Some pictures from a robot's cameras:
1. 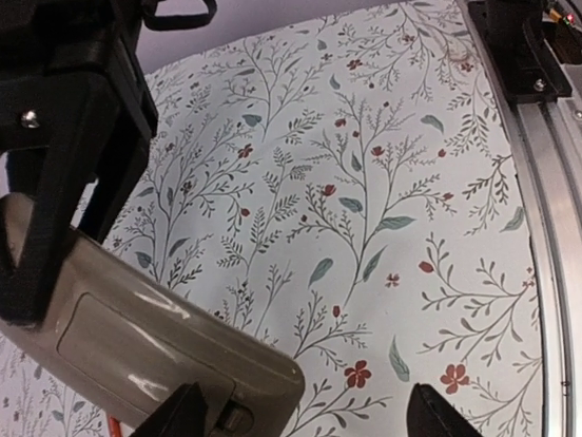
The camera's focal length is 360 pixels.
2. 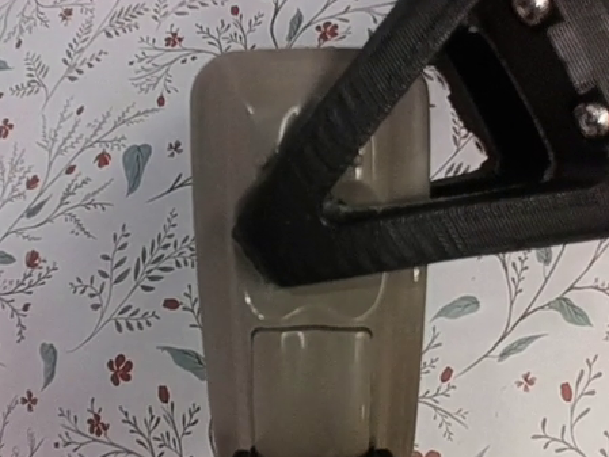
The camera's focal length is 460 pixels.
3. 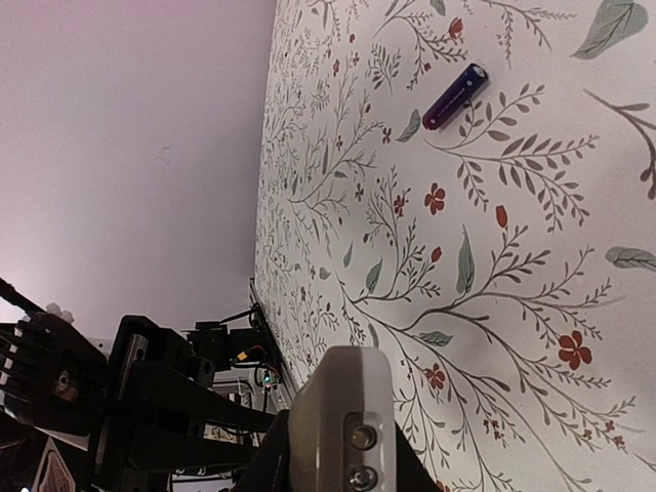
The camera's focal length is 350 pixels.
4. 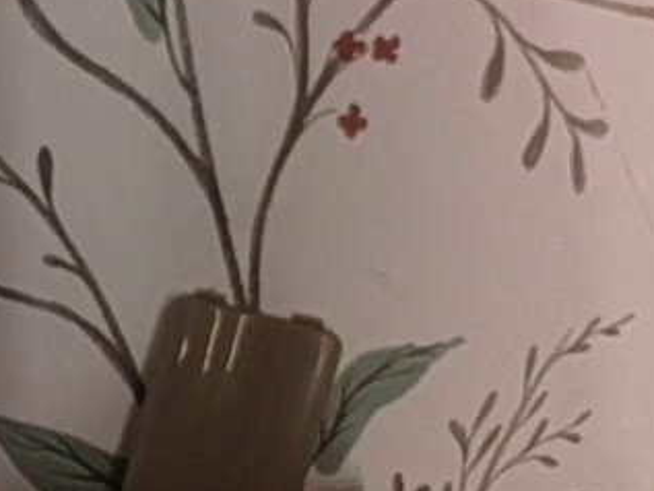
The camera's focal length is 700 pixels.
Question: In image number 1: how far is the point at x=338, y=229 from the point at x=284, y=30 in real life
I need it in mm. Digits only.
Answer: 374

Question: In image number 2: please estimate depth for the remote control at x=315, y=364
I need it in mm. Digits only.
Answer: 88

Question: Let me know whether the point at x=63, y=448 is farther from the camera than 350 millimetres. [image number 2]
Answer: no

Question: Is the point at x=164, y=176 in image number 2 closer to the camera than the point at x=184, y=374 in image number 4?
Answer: no

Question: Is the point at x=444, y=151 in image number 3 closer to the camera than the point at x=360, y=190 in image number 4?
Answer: no

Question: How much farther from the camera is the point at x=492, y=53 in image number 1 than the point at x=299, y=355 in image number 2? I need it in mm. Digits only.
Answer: 216

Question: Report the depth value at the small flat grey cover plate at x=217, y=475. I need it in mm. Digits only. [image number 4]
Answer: 90

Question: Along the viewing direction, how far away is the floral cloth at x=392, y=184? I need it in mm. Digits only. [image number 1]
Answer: 284

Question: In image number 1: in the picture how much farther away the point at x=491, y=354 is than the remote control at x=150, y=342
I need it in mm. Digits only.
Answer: 93

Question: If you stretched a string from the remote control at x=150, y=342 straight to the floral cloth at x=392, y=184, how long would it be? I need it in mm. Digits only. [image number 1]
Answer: 234

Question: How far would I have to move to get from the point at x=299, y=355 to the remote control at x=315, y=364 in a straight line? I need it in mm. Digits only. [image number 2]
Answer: 4

